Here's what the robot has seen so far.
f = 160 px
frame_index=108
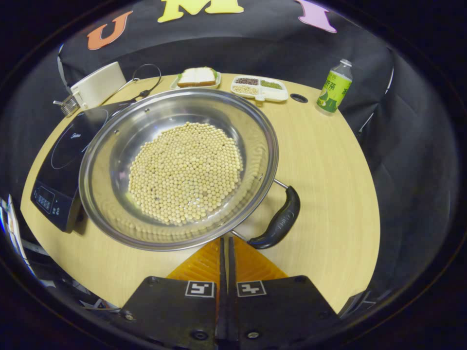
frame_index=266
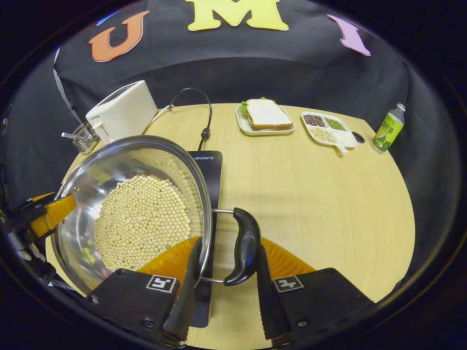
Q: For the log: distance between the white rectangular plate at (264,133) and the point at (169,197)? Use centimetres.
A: About 28.4 cm.
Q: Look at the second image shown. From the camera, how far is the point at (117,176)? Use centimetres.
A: About 20.5 cm.
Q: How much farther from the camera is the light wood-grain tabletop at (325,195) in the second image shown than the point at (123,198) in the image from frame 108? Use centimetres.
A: 8.8 cm.
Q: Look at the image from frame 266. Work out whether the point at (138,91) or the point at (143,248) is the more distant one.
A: The point at (138,91).
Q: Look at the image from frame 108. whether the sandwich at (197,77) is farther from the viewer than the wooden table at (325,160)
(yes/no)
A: Yes.
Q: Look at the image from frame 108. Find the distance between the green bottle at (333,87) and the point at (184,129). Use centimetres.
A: About 36.0 cm.
